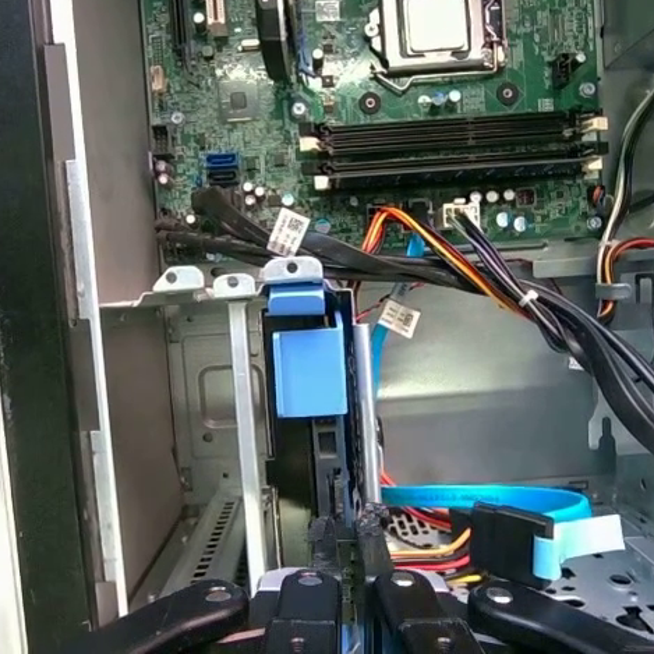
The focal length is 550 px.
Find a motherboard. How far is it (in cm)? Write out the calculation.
Pixel: (327, 102)
Edge pixels: (151, 115), (600, 115)
Apparent span = 600 - 151 = 449 px
Physical span ~ 23.9 cm
Distance from the camera = focal length * physical span / apparent span = 550 * 23.9 / 449 = 29.3 cm
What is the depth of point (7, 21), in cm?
14.4
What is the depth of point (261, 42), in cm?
23.8
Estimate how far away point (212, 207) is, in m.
0.251
